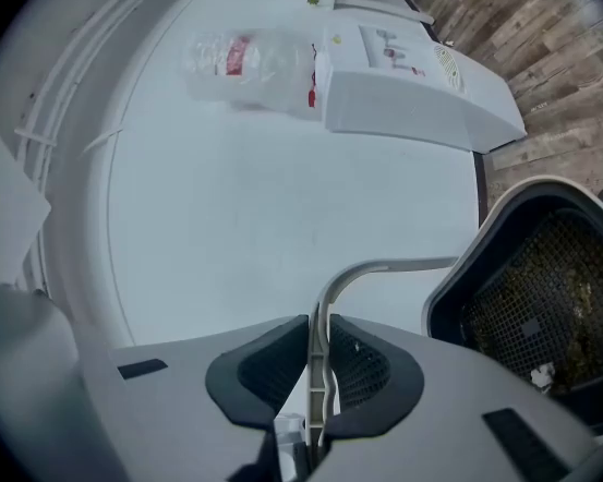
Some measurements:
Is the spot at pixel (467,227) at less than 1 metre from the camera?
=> Yes
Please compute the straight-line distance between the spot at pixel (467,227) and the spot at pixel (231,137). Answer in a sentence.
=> distance from the spot at pixel (467,227) to the spot at pixel (231,137) is roughly 103.7 centimetres
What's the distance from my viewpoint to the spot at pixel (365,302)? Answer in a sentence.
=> Seen from the camera, the spot at pixel (365,302) lies at a depth of 53.3 centimetres.
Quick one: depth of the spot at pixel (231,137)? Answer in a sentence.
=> Along the camera's viewing axis, the spot at pixel (231,137) is 52.5 centimetres out.
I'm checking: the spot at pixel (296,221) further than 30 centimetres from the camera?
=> Yes
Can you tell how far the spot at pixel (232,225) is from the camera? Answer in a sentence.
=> The spot at pixel (232,225) has a depth from the camera of 54.6 centimetres.
